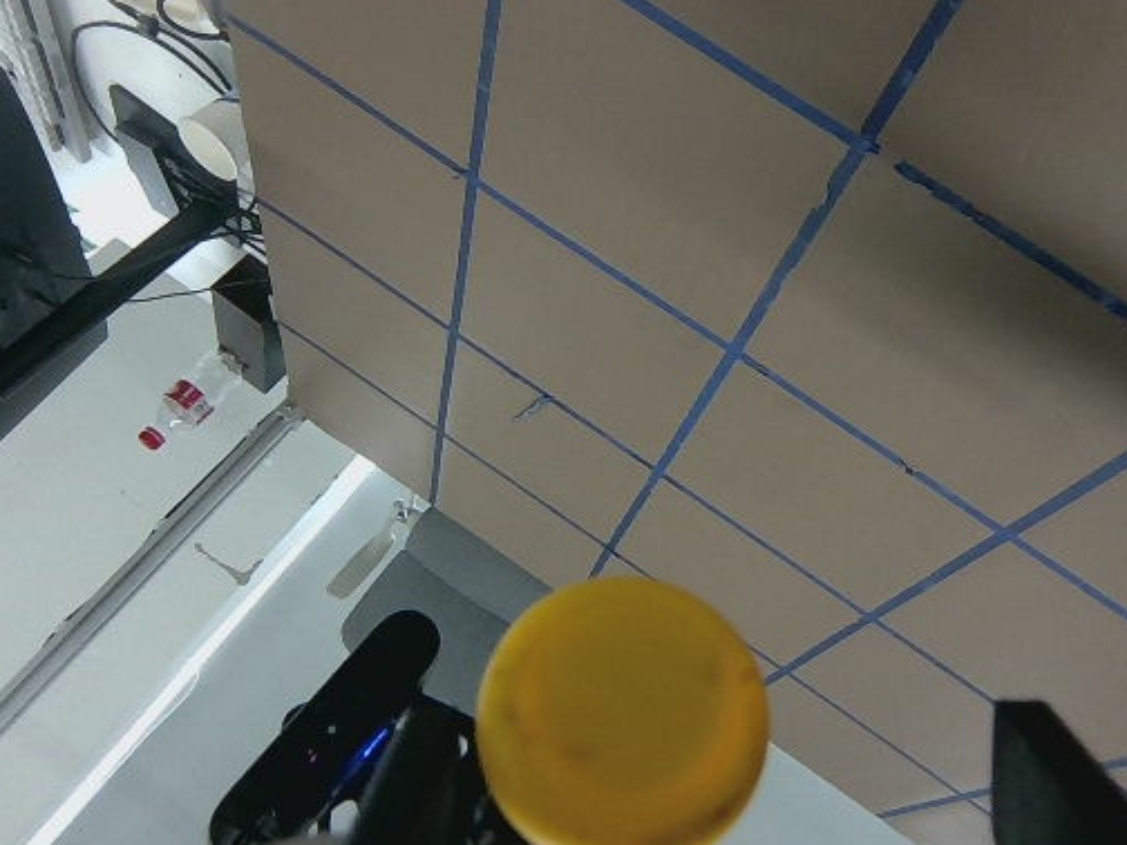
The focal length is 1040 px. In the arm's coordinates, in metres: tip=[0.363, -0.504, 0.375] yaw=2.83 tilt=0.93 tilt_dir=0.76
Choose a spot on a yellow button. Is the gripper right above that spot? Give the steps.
Yellow button: at (622, 716)
Going straight down, the gripper lands: above the picture
Offset right in the picture ~ -0.028 m
Offset up in the picture ~ -0.052 m
Picture right, in the arm's axes = (cos(yaw), sin(yaw)) = (cos(2.83), sin(2.83)) = (-0.952, 0.307)
Picture up, in the arm's axes = (-sin(yaw), cos(yaw)) = (-0.307, -0.952)
Move = offset right * picture right + offset up * picture up = -0.028 * (-0.952, 0.307) + (-0.052) * (-0.307, -0.952) = (0.043, 0.041) m
New position = tip + move = (0.363, -0.504) + (0.043, 0.041) = (0.406, -0.463) m
Length of the move = sqrt(0.043**2 + 0.041**2) = 0.059 m
Lined up (within 0.02 m)? 0.059 >= 0.02, so no
